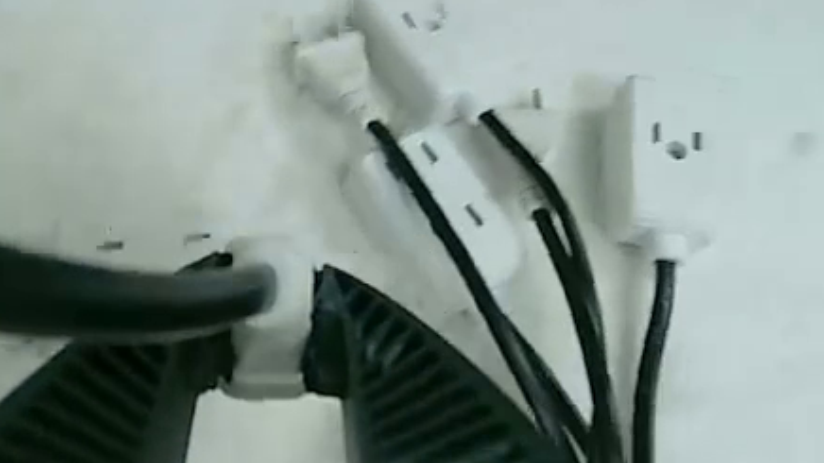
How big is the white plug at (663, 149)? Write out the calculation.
Actual span ≈ 4.9 cm
Edges: (653, 256), (669, 90)
Span in pixels = sqrt((669 - 653)^2 + (256 - 90)^2) = 167 px
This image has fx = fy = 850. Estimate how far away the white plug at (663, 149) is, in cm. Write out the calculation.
Distance = focal length * actual span / span in pixels = 850 * 4.9 / 167 = 24.9 cm
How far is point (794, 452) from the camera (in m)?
0.219
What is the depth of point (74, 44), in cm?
25.5
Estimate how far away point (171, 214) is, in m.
0.232
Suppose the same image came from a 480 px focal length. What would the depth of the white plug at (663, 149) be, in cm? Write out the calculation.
Distance = focal length * actual span / span in pixels = 480 * 4.9 / 167 = 14.1 cm
